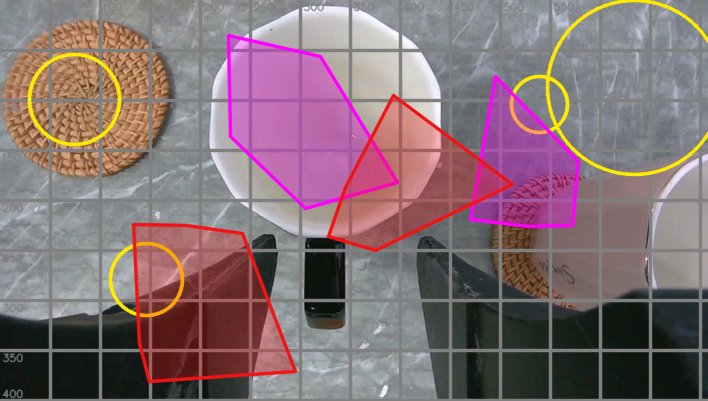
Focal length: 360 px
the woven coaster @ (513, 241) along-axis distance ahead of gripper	5.1 cm
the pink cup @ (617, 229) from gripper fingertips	10.8 cm
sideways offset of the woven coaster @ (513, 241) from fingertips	10.7 cm right
